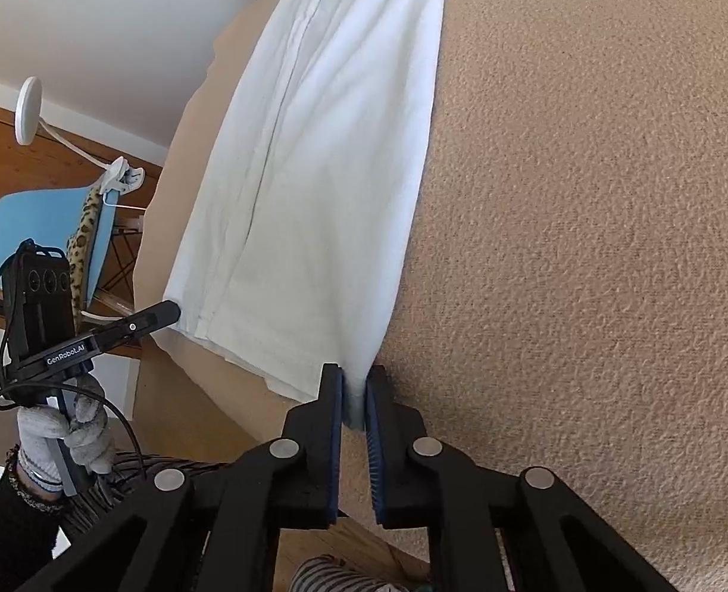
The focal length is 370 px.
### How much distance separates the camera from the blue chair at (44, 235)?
744 millimeters.

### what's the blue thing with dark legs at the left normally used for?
sitting on

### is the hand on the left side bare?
no, it's wearing a grey glove.

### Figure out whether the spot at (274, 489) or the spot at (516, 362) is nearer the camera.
The spot at (274, 489).

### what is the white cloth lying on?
the white cloth is on a tan, textured fabric surface.

